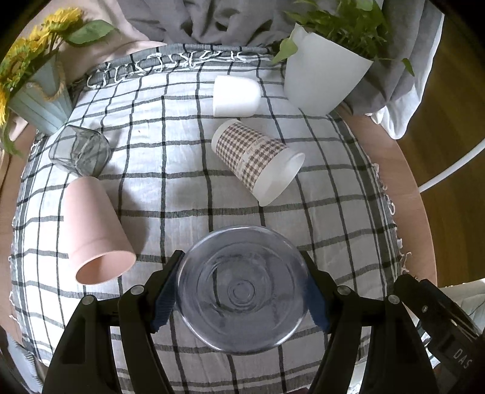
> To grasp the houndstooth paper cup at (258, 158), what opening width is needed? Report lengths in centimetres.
5.8 centimetres
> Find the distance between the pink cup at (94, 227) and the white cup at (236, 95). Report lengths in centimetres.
23.2 centimetres
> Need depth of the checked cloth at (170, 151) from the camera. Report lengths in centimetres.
23.6 centimetres
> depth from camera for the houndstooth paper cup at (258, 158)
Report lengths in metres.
0.177 metres
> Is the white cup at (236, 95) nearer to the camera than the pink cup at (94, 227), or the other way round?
the pink cup
